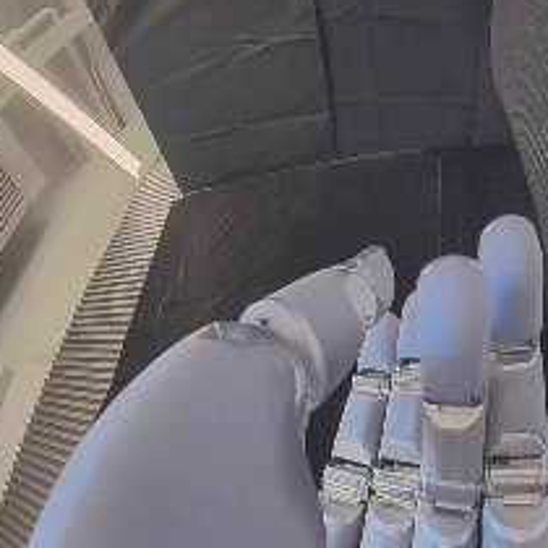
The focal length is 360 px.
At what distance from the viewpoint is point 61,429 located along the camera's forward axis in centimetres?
100.0

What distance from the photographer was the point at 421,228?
3.223ft

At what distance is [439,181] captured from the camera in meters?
1.07

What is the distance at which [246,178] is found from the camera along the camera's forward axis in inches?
54.43

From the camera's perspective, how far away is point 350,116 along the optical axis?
1.18m

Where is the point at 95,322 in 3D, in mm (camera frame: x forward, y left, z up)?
(1226, 663, -114)

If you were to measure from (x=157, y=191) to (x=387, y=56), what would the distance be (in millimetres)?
1042

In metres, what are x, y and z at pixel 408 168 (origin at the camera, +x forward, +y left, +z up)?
(1.144, -0.436, 0.298)

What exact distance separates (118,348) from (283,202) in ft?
2.20

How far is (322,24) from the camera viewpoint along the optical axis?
3.375 ft

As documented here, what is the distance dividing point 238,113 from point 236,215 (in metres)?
0.29

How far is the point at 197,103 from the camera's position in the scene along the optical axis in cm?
125.7

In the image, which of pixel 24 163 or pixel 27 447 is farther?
pixel 24 163

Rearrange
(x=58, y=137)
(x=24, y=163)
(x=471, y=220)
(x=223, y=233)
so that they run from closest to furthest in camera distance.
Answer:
(x=471, y=220), (x=223, y=233), (x=24, y=163), (x=58, y=137)

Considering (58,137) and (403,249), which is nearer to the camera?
(403,249)

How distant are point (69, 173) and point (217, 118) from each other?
1.50 m

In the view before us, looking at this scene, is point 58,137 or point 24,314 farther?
point 58,137

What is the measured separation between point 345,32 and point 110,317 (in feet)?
3.52

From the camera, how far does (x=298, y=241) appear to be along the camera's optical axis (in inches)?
43.00

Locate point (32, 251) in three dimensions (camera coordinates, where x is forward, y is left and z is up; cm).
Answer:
(174.3, 132.3, 17.7)

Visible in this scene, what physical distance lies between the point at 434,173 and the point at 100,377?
1.20 meters

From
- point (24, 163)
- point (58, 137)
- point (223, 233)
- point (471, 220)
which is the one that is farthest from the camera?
point (58, 137)

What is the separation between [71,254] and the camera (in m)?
1.60
